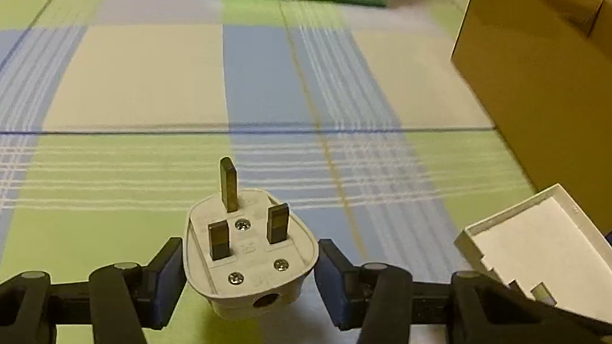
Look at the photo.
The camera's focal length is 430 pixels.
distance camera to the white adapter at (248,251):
144 mm
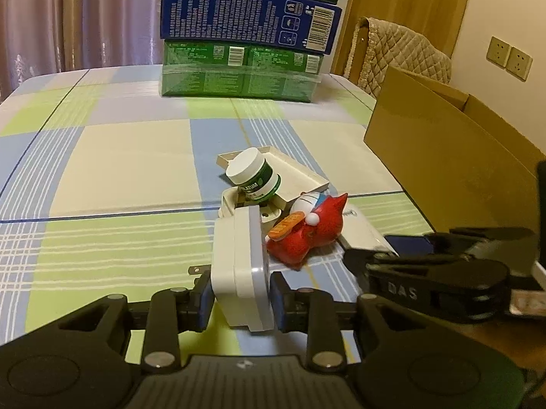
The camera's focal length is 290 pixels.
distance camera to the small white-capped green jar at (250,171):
210 mm
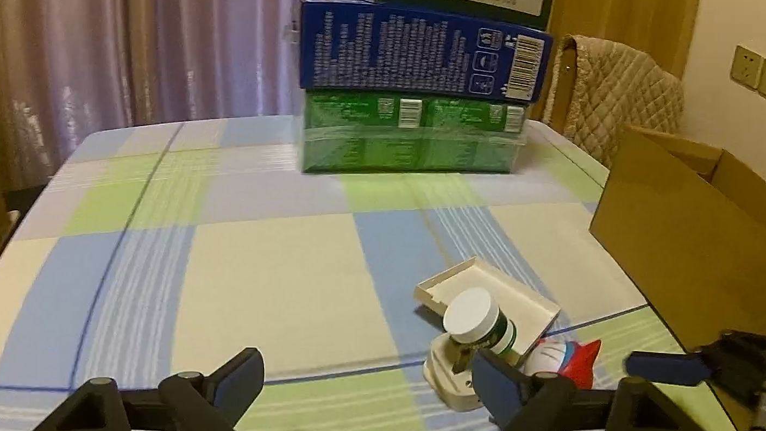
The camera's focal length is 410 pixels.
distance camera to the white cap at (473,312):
214 mm
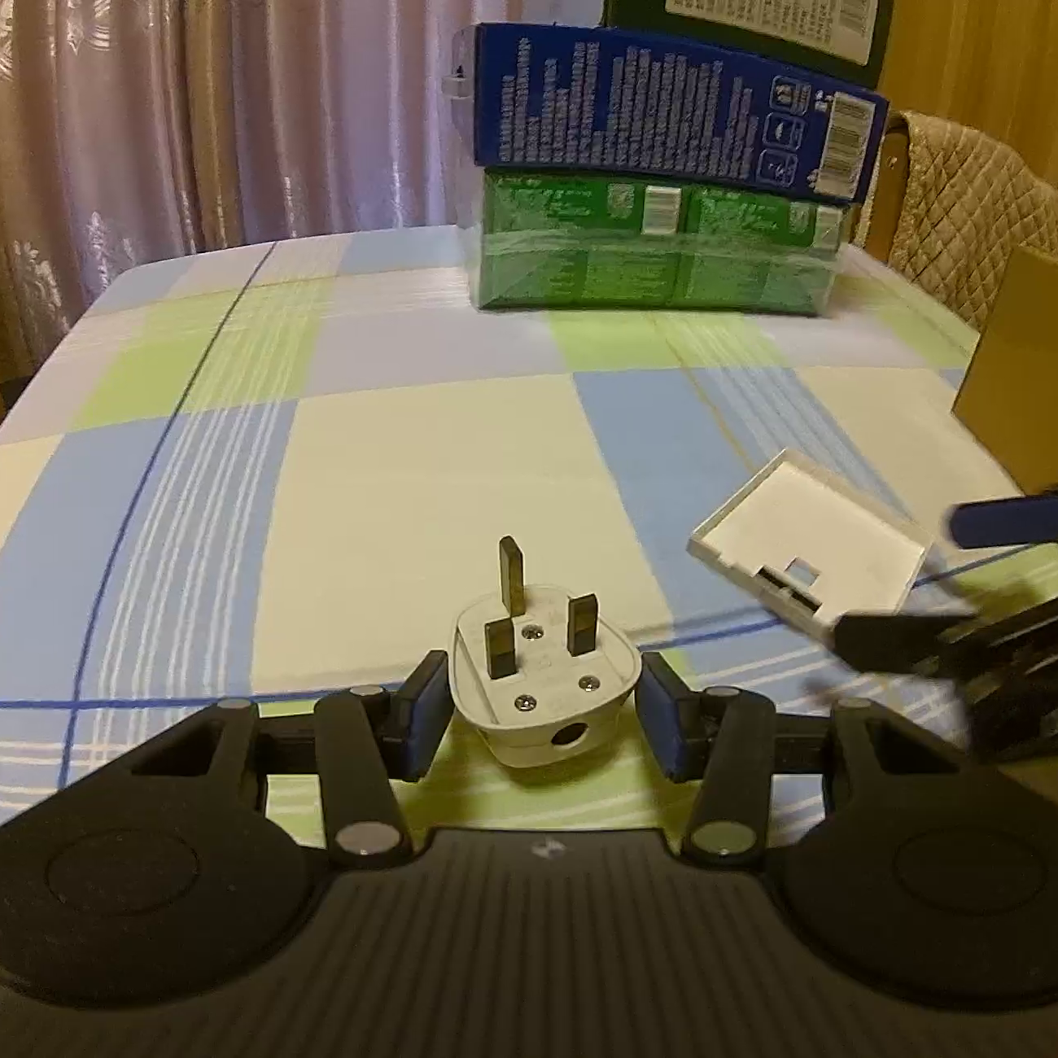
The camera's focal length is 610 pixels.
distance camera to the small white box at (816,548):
241 mm
